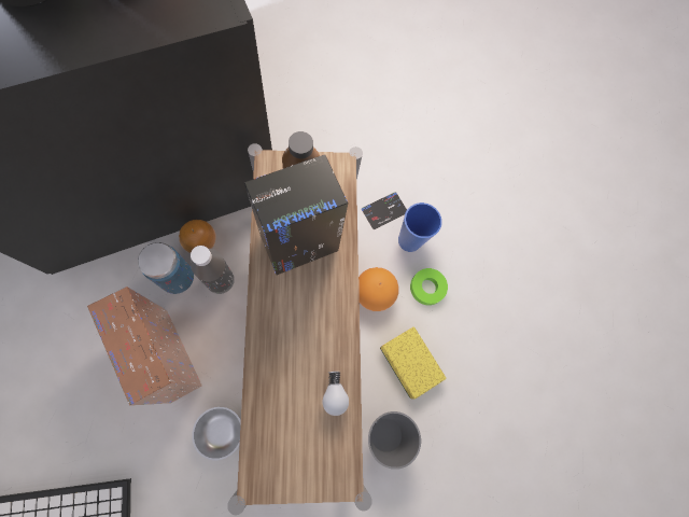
<question>Compute the depth of the box at <298, 212> in camera coordinates. Tell me briefly.</question>
<answer>It's about 47.8 cm away.</answer>
<question>I want the one farther from the camera, point <452, 251> or the jar at <165, 267>. Tell me briefly.</question>
<answer>Farther: point <452, 251></answer>
<question>What's the range from the camera to point <395, 339>? Tell me briefly.</question>
<answer>82.5 cm from the camera.</answer>
<question>Is the cup at <394, 439> at less than 44 cm from the camera? Reply YES or NO.</question>
<answer>NO</answer>
<question>Find the distance between point <230, 196> and the jar at <165, 267>. Tell me briefly.</question>
<answer>18.6 cm</answer>
<question>Give me the depth of point <230, 196>. Tell me briefly.</question>
<answer>Somewhere near 84.3 cm.</answer>
